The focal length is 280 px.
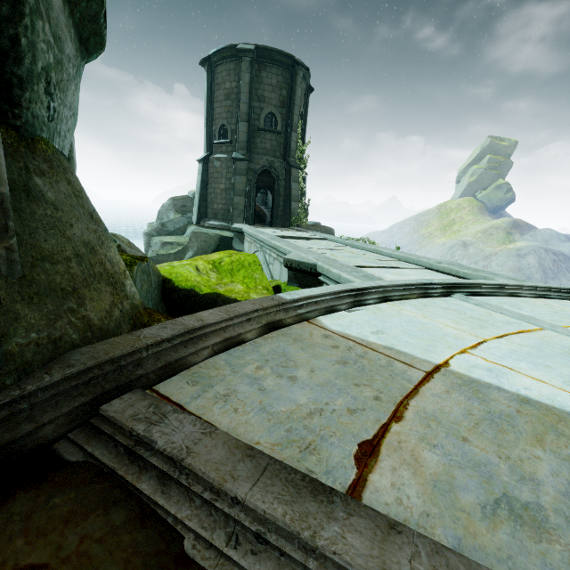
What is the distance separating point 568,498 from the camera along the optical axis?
1.24 metres

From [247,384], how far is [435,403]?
121cm

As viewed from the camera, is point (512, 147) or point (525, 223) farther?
point (512, 147)

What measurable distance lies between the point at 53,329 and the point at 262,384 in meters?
1.27

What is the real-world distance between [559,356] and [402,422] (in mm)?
2190

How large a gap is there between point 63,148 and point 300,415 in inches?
121

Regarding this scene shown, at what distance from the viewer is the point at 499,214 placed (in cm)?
6028

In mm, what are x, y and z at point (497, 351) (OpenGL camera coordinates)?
(1991, -622, -2672)

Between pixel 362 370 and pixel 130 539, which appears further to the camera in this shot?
pixel 362 370

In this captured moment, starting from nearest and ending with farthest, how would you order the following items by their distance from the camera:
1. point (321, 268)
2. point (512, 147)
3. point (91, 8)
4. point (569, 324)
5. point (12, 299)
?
1. point (12, 299)
2. point (91, 8)
3. point (569, 324)
4. point (321, 268)
5. point (512, 147)

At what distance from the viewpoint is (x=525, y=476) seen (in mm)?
1333

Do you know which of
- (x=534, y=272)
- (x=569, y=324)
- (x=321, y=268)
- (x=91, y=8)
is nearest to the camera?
(x=91, y=8)

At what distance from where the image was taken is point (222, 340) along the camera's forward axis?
226 centimetres

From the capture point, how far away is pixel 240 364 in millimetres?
2066

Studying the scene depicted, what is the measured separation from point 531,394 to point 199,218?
63.9ft

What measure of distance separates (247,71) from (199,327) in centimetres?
1849

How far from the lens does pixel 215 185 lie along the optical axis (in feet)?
60.2

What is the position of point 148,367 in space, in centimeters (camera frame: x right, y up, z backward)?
(-86, -52, -180)

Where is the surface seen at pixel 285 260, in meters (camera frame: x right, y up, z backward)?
(0.01, 0.55, -6.42)

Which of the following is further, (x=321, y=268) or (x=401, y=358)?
(x=321, y=268)

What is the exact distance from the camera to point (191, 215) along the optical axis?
20.9 metres

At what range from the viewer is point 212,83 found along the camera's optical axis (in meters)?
17.6

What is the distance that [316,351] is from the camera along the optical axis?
2.37 metres
